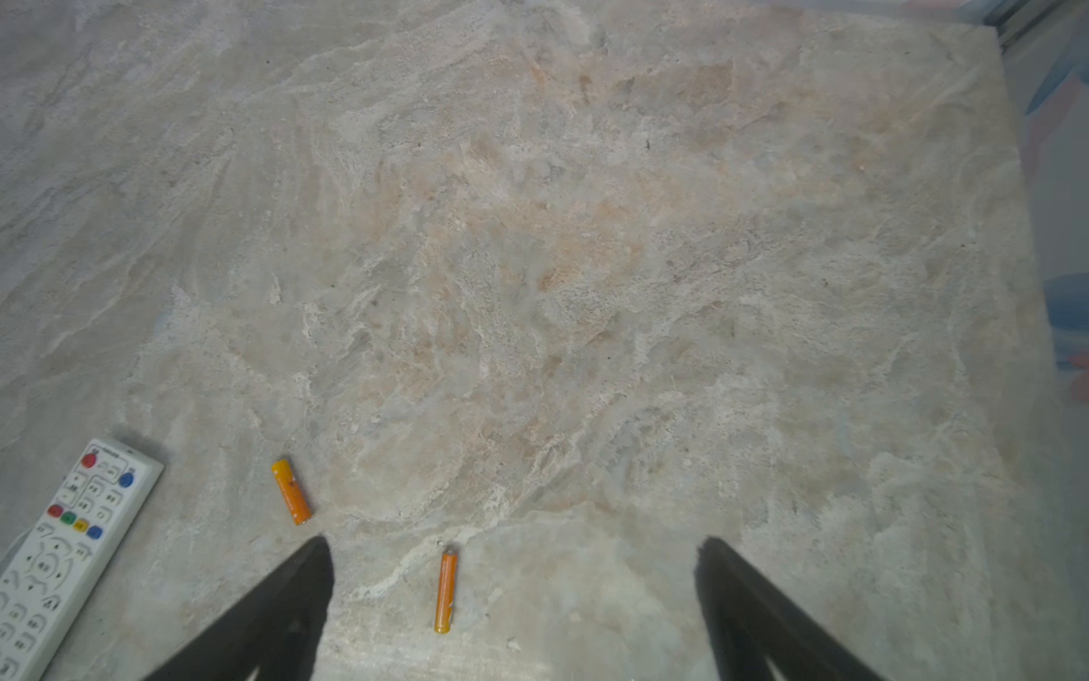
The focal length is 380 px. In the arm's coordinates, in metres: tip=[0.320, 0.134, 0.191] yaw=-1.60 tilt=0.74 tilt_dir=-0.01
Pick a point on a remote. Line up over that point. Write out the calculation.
Remote: at (126, 471)
Going straight down, the gripper lands at: (517, 491)
Error right in the image ≈ -0.267 m
Error up in the image ≈ 0.014 m
Image right, in the arm's axes = (cos(yaw), sin(yaw)) = (cos(-1.60), sin(-1.60)) = (-0.029, -1.000)
Image up, in the arm's axes = (-sin(yaw), cos(yaw)) = (1.000, -0.029)
Move = error right × image right + error up × image up = -0.267 × (-0.029, -1.000) + 0.014 × (1.000, -0.029) = (0.022, 0.267) m
Target = tip + move = (0.320, 0.134) + (0.022, 0.267) = (0.342, 0.401) m
Length of the move = √(0.022² + 0.267²) = 0.268 m
Lined up before moving (within 0.02 m)? 0.268 ≥ 0.02, so no
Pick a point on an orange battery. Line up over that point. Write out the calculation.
Orange battery: at (281, 469)
Going straight down, the gripper lands at: (517, 491)
Error right in the image ≈ -0.163 m
Error up in the image ≈ 0.015 m
Image right, in the arm's axes = (cos(yaw), sin(yaw)) = (cos(-1.60), sin(-1.60)) = (-0.029, -1.000)
Image up, in the arm's axes = (-sin(yaw), cos(yaw)) = (1.000, -0.029)
Move = error right × image right + error up × image up = -0.163 × (-0.029, -1.000) + 0.015 × (1.000, -0.029) = (0.020, 0.163) m
Target = tip + move = (0.320, 0.134) + (0.020, 0.163) = (0.340, 0.297) m
Length of the move = √(0.020² + 0.163²) = 0.164 m
Lined up before moving (within 0.02 m)? 0.164 ≥ 0.02, so no
